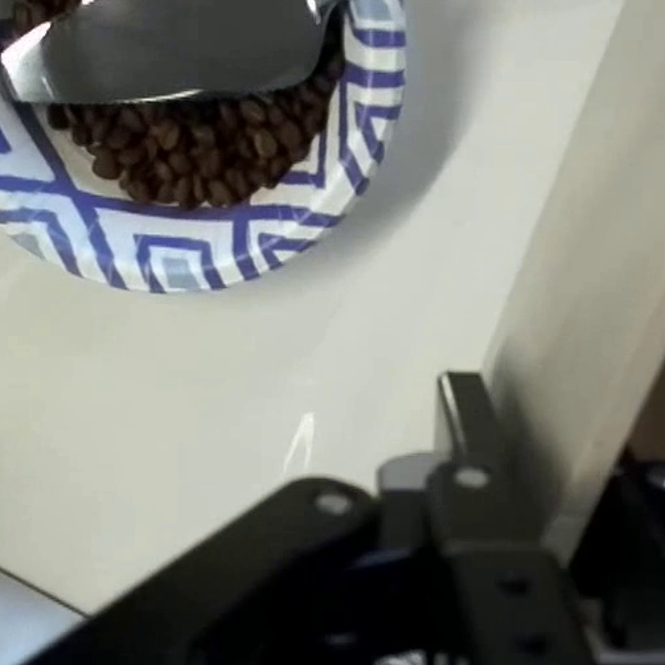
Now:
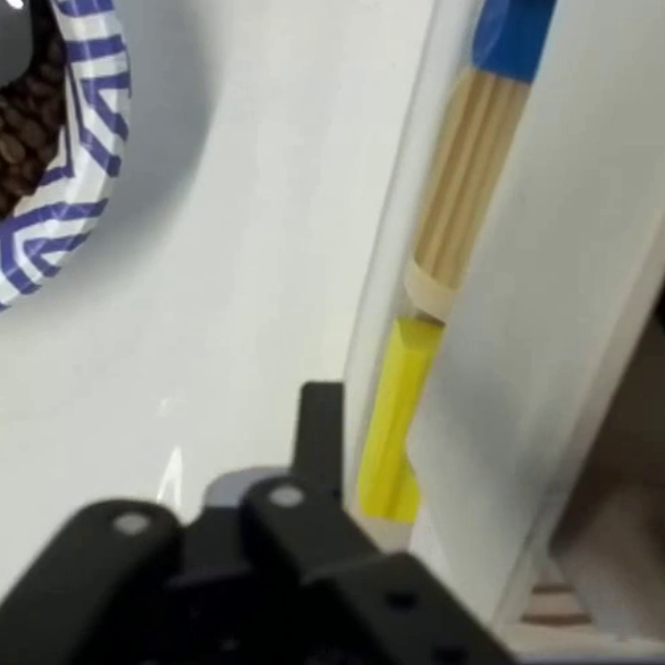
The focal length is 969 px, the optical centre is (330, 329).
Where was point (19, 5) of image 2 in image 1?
[318, 23]
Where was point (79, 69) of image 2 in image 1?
[356, 92]
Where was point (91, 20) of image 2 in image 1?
[383, 53]
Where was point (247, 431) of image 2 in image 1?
[397, 443]
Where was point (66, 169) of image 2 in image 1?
[316, 178]
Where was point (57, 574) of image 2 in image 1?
on the gripper
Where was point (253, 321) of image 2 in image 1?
[432, 346]
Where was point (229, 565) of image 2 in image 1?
on the gripper
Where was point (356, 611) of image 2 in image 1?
on the gripper
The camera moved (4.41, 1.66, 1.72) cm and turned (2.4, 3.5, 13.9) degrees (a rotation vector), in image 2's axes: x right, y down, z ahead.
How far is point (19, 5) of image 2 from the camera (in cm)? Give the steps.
Same point in image 1: (318, 23)
Lens distortion: small
With the camera's turn undone = (318, 23) rotated by (-2.4, -3.5, -13.9) degrees = (192, 84)
Parallax in x = 192 - 19 = 173 px
Pixels from centre = 192 - 330 = -138 px
Depth = (focal length * move right - pixels from centre * move ahead) / parallax = (969 * 4.41 - (-138) * 1.72) / 173 = (4273.29 - (-237.36)) / 173 = 4510.65 / 173 = 26.1 cm
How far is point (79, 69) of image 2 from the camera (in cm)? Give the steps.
Same point in image 1: (356, 92)
Lens distortion: small
With the camera's turn undone = (356, 92) rotated by (-2.4, -3.5, -13.9) degrees = (245, 142)
Parallax in x = 245 - 79 = 166 px
Pixels from centre = 245 - 330 = -85 px
Depth = (focal length * move right - pixels from centre * move ahead) / parallax = (969 * 4.41 - (-85) * 1.72) / 166 = (4273.29 - (-146.2)) / 166 = 4419.49 / 166 = 26.6 cm
